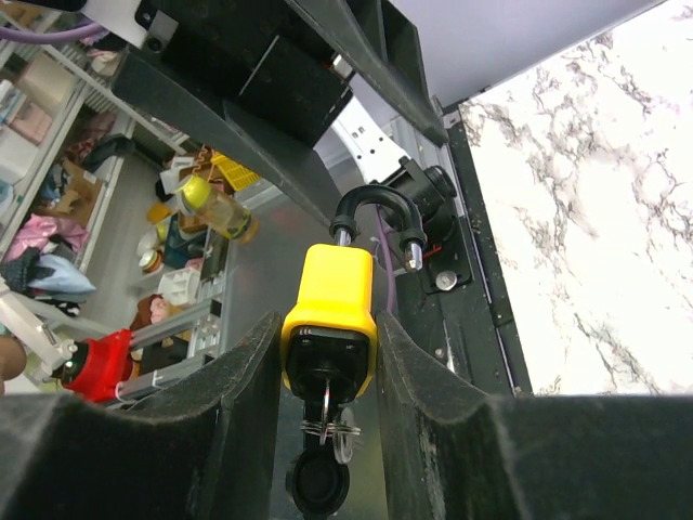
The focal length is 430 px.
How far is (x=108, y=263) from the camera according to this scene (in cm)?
238.2

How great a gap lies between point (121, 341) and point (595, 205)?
3.051ft

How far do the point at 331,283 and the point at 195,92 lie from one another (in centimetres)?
11.4

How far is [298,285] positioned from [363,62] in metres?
0.62

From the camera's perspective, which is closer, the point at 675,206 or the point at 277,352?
the point at 277,352

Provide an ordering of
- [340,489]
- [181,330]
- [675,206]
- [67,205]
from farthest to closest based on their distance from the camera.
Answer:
[67,205]
[181,330]
[675,206]
[340,489]

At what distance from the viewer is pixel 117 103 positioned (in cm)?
225.6

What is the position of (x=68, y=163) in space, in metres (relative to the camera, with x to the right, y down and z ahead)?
(-1.348, -0.477, 2.020)

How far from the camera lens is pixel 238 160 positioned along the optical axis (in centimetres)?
18.5

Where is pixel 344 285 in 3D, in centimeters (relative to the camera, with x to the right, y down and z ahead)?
(-0.1, 0.7, 13.1)

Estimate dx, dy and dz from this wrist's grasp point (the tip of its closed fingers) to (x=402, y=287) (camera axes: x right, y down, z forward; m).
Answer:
(0.084, 0.018, 0.480)

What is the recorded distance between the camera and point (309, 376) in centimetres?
12.3

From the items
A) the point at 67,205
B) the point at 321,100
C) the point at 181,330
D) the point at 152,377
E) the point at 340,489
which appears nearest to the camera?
the point at 340,489

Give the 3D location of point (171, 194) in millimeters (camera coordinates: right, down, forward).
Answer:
(-1133, -432, 2700)

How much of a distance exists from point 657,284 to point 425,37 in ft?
1.65

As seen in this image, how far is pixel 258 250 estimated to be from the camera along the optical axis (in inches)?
34.13

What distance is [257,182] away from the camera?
38.86 inches

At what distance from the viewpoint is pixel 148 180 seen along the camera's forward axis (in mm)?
2812

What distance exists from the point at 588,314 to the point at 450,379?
0.46 meters

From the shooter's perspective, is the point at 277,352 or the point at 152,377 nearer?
the point at 277,352

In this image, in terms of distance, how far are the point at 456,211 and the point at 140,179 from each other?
2.65 m

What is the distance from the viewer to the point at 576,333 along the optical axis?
470 mm

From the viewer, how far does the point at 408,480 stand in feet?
0.26

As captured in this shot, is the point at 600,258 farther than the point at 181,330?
No

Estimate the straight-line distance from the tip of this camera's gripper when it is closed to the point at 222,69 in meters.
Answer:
0.13

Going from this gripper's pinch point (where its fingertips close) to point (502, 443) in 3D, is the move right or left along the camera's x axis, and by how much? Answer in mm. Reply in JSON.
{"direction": "right", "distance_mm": 21}

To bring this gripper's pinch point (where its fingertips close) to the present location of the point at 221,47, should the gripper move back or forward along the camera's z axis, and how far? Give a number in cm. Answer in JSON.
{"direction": "forward", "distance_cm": 3.8}
